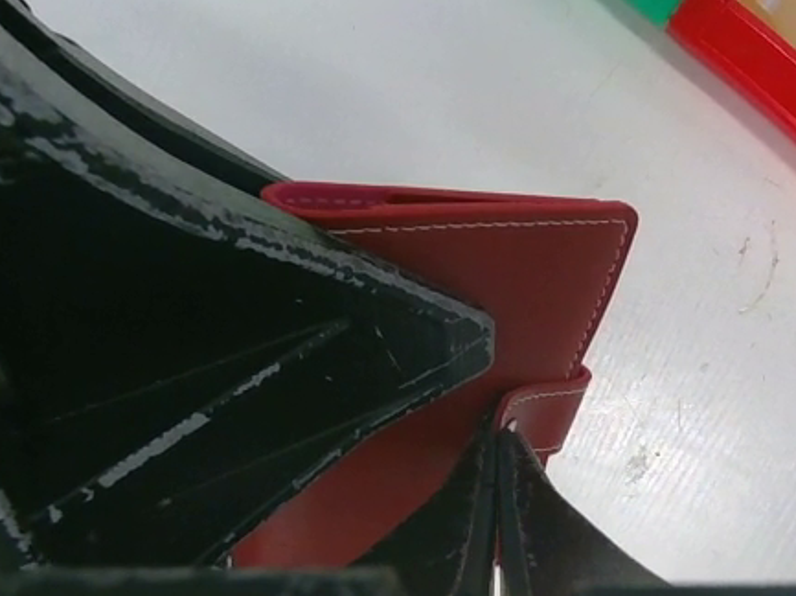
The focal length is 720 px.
Which direction of camera yaw, left or right, would take the wallet located at 535,262 farther from the middle of the image? Answer: left
Reading the photo right to left like a line of Arabic text, do you come to the wallet located at 535,262 after or before the photo's centre? Answer: before
